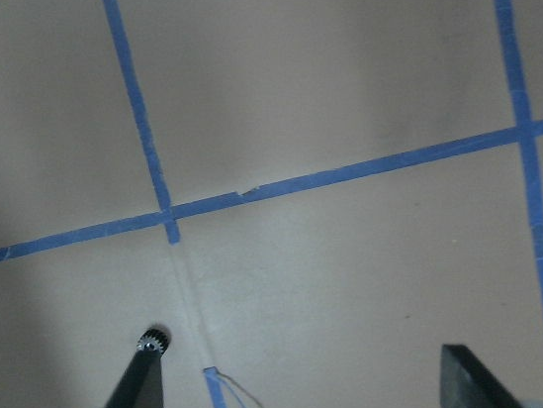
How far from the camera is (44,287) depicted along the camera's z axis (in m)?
0.36

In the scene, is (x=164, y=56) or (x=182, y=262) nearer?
(x=164, y=56)

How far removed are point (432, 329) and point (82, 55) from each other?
0.31m

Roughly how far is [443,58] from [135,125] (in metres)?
0.21

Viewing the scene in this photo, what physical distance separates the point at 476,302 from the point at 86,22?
1.091 feet

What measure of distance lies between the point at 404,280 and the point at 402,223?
1.62 inches

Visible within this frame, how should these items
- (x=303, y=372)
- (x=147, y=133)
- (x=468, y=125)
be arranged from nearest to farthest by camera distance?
(x=468, y=125) → (x=147, y=133) → (x=303, y=372)

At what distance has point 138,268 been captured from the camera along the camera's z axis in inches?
13.74

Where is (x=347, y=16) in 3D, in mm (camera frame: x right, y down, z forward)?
(49, -120, 293)

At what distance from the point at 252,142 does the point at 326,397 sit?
199 millimetres

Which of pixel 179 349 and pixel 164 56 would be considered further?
pixel 179 349

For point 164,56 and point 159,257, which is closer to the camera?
point 164,56

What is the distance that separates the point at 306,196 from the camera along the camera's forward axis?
12.62 inches

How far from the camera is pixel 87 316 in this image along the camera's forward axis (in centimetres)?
36.3

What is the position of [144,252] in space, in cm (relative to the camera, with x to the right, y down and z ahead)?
(-9.5, 3.6, 34.6)

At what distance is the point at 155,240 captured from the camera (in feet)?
1.12

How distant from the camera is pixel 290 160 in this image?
1.040 feet

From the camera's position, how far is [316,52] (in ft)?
0.98

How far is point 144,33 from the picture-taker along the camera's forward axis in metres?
0.31

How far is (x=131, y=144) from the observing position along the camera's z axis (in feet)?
1.08

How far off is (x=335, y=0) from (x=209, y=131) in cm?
11.9

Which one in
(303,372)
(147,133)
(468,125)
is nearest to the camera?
(468,125)

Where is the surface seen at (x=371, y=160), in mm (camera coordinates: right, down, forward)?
(67, -29, 310)
